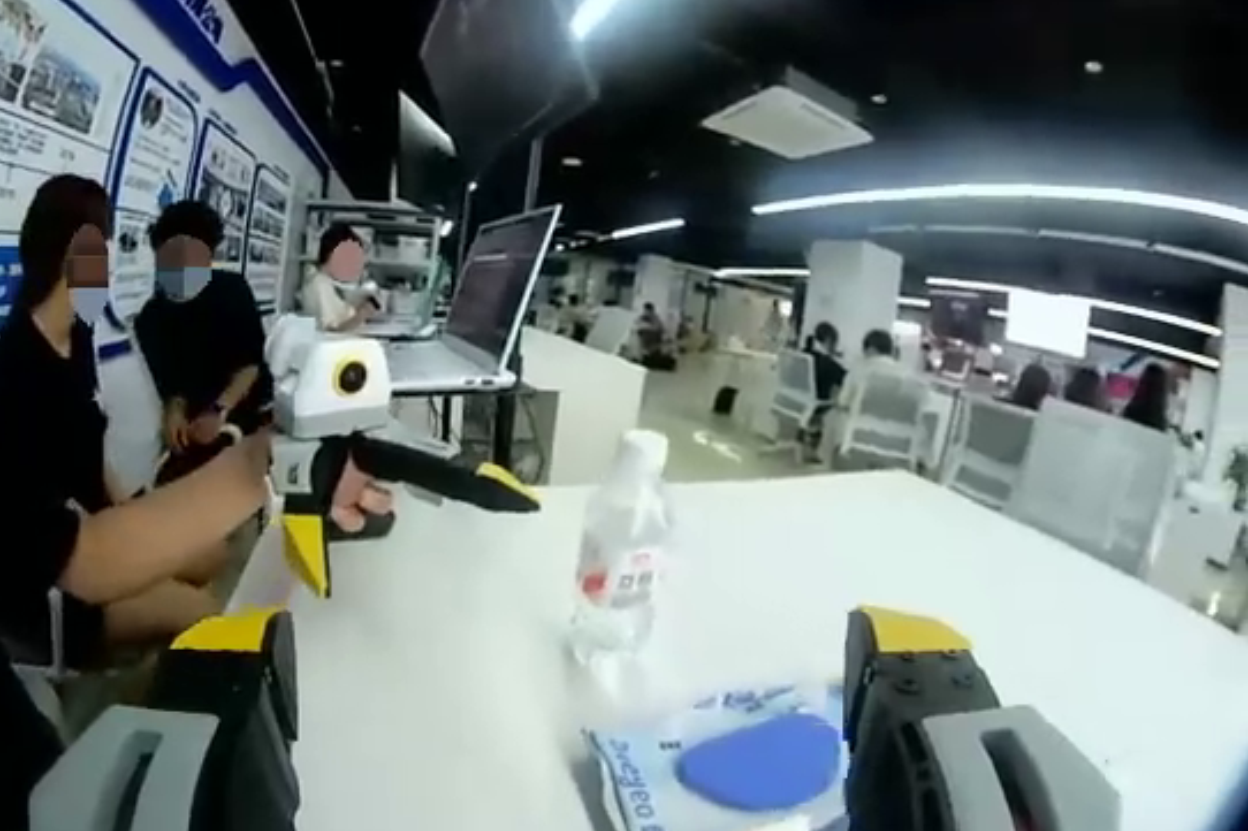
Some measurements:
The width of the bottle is 5.5cm.
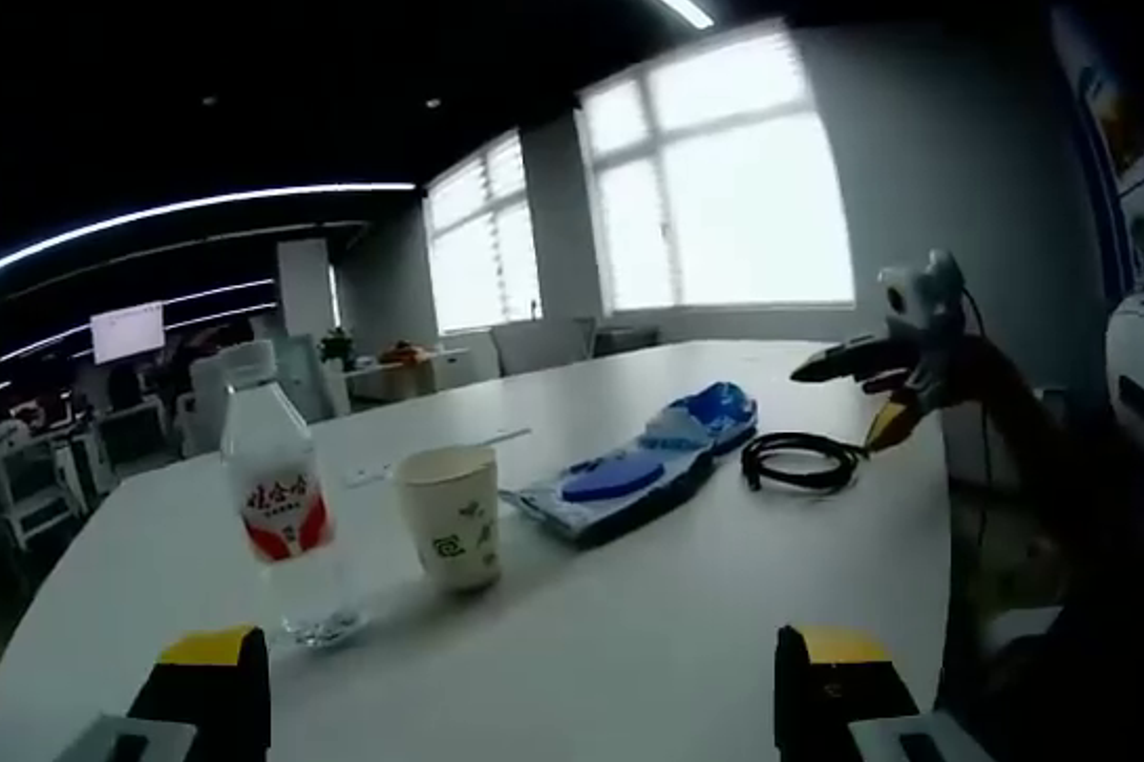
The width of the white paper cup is 5.3cm.
